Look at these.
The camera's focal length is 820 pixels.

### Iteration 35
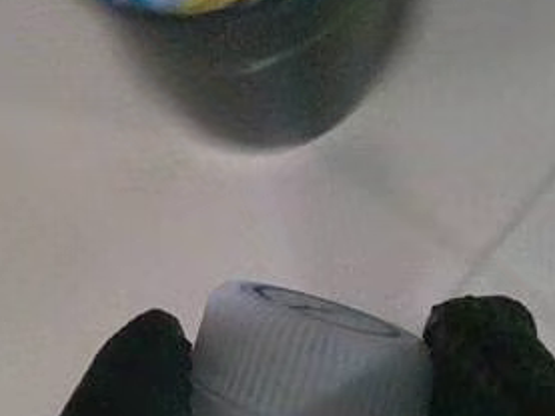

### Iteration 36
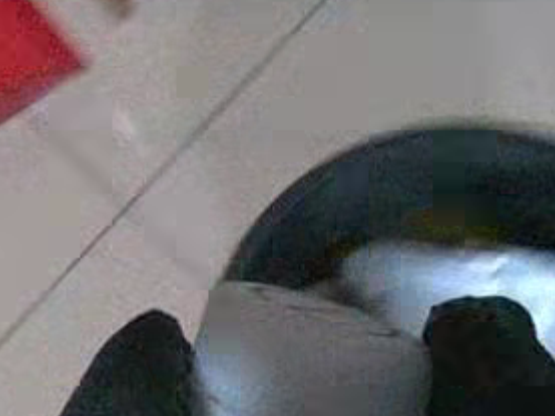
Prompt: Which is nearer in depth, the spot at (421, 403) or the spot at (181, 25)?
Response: the spot at (421, 403)

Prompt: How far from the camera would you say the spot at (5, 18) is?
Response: 749 millimetres

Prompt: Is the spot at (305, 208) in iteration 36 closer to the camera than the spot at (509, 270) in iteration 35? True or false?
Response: true

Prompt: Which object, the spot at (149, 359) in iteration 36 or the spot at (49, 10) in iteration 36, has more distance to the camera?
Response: the spot at (49, 10) in iteration 36

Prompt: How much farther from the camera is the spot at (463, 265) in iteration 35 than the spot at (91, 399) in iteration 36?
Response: 592 millimetres

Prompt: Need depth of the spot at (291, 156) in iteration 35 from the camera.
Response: 712 millimetres

